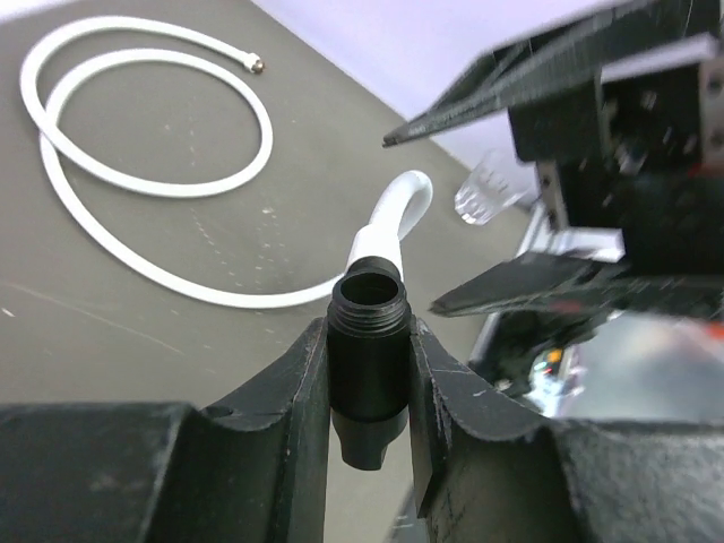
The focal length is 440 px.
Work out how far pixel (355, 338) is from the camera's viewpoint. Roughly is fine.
about 0.12 metres
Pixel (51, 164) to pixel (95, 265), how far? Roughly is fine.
about 0.12 metres
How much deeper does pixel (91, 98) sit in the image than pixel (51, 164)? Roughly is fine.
about 0.07 metres
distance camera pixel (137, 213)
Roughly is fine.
about 0.48 metres
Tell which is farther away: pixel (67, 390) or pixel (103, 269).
pixel (103, 269)
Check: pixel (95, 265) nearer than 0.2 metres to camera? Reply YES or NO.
NO
